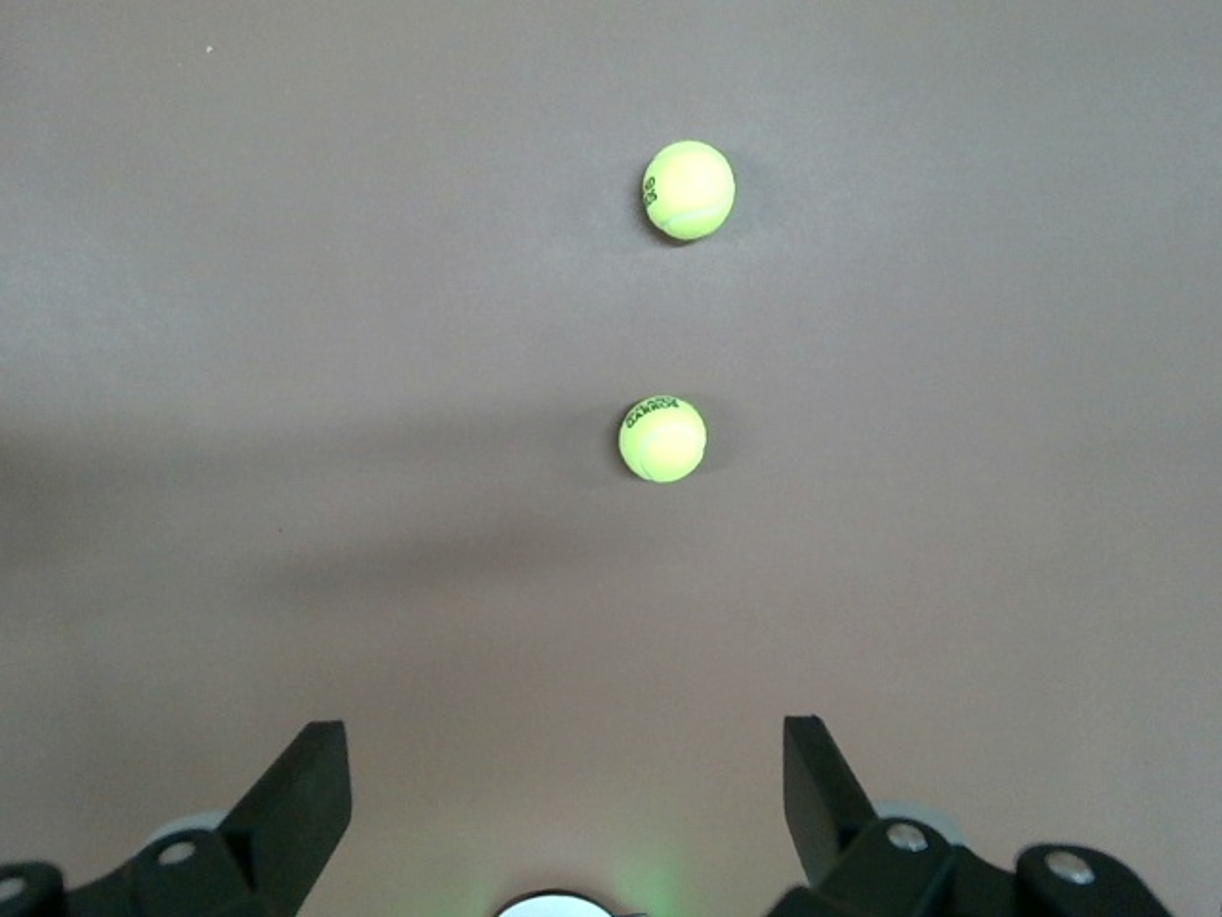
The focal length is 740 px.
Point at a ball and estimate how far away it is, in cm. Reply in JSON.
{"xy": [690, 180], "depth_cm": 52.2}
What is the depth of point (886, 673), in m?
0.67
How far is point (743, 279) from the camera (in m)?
0.59
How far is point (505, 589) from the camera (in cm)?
64.0
